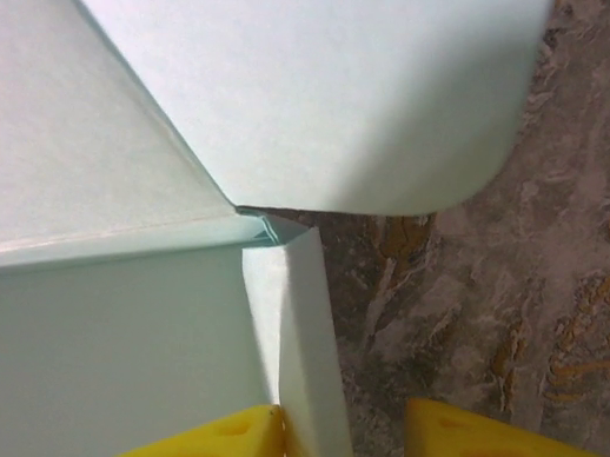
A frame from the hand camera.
**Question:** how much further forward from fingertips to the paper box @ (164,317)
**Answer:** About 0.027 m along the axis.

**Question:** To get the tool pointing straight at the paper box, which way do I go and by how much?
**Answer:** You'd go 0.045 m left and 0.008 m up.

